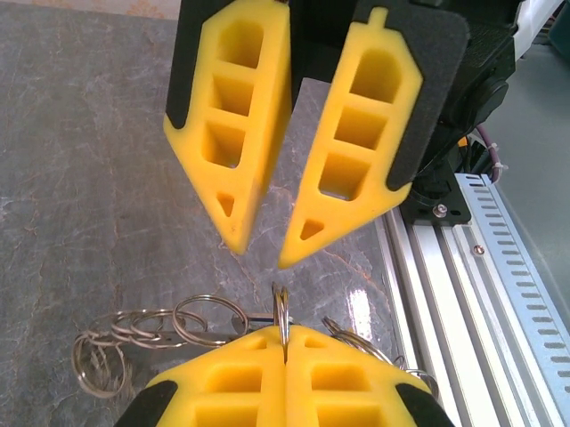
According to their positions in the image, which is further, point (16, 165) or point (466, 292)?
point (16, 165)

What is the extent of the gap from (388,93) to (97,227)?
286mm

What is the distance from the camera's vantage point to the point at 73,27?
473mm

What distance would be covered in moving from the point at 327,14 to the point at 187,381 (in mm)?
108

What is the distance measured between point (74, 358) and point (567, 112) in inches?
25.98

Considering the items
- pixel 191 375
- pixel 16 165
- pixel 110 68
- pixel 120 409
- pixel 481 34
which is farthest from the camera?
pixel 110 68

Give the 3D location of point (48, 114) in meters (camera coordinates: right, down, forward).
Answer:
(-0.249, -0.108, 0.373)

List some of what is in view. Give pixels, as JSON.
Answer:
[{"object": "keyring", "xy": [280, 307]}]

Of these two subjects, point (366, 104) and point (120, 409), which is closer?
point (366, 104)

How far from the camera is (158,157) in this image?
0.356 meters

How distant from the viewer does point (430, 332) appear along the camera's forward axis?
284 millimetres

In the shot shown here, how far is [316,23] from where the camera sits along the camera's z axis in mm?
113

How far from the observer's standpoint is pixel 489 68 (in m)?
0.270

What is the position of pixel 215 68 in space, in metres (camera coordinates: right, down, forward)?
(-0.016, -0.035, 0.084)

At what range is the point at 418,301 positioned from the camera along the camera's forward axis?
11.75 inches

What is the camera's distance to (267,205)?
1.105ft

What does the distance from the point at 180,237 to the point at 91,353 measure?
0.357ft

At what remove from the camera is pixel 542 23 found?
0.272 m
